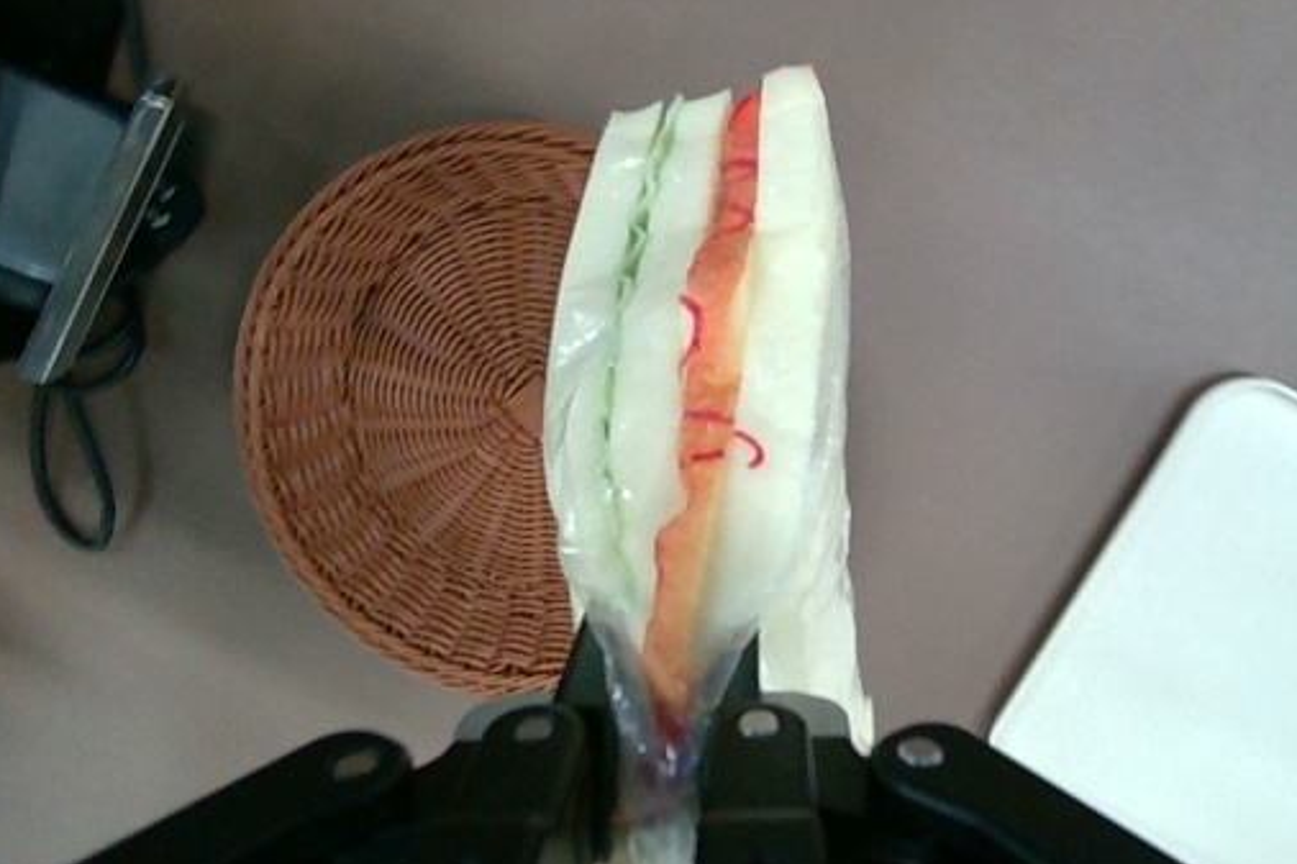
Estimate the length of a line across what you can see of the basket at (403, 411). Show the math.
Real span ~ 26.9 cm
Opposite edges: (396, 658), (419, 136)
Apparent span = sqrt((419 - 396)**2 + (658 - 136)**2) = 523 px
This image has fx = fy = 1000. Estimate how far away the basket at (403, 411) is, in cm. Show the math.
Distance = focal length * real span / apparent span = 1000 * 26.9 / 523 = 51.4 cm
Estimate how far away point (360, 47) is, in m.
0.525
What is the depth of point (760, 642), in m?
0.140
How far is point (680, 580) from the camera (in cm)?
13.7
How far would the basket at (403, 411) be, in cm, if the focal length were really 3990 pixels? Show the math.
Distance = focal length * real span / apparent span = 3990 * 26.9 / 523 = 205.2 cm
